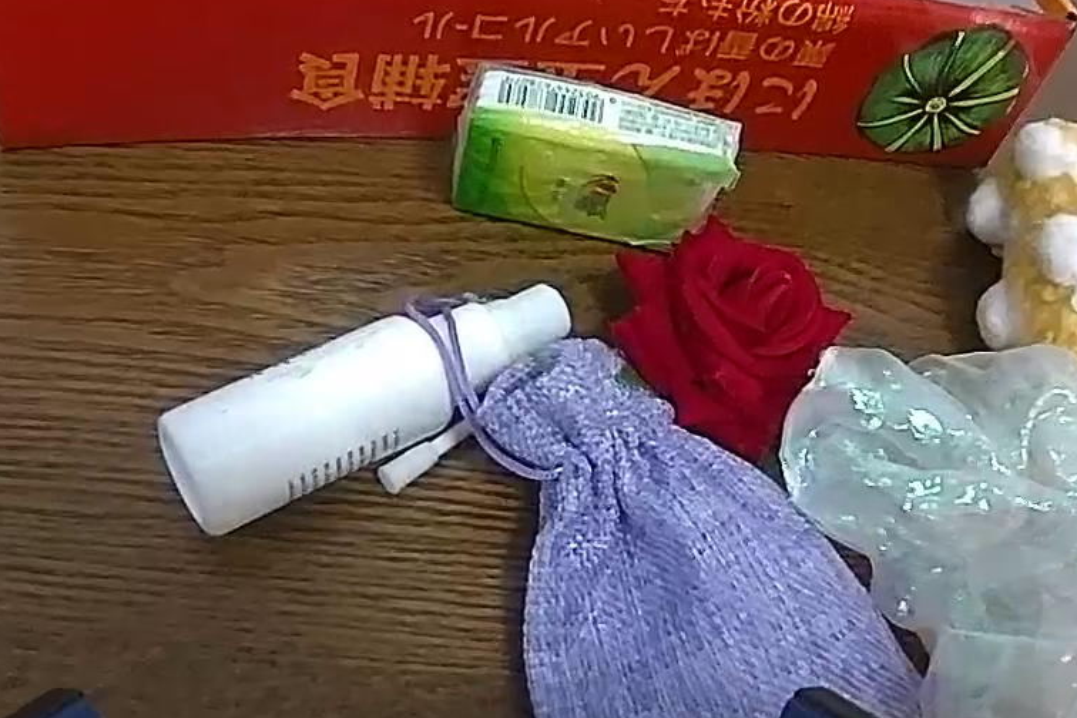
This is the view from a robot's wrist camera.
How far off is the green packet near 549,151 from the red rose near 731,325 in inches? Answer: Around 2.4 inches.
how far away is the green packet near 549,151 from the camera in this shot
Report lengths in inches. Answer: Around 9.9 inches.
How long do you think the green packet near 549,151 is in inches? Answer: Around 2.7 inches.
